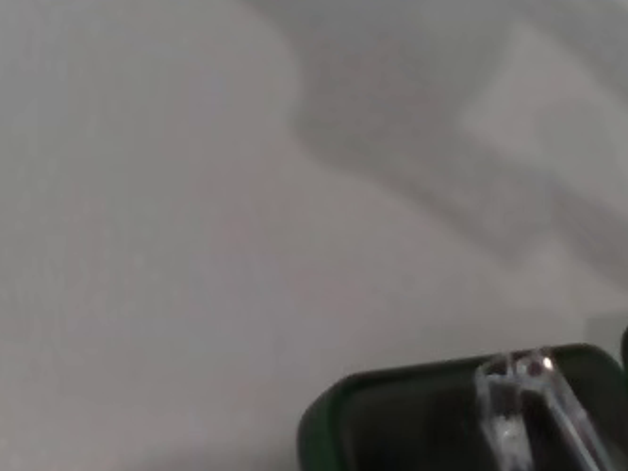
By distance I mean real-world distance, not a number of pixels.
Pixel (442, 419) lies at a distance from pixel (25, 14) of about 4.3 inches.
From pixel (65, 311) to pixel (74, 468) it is 1.1 inches.
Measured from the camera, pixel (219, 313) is 8.2 inches away.
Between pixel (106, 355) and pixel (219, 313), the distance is 0.9 inches.
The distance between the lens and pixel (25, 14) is 8.7 inches.
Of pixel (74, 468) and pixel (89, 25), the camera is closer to pixel (74, 468).
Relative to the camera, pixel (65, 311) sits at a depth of 7.8 inches.
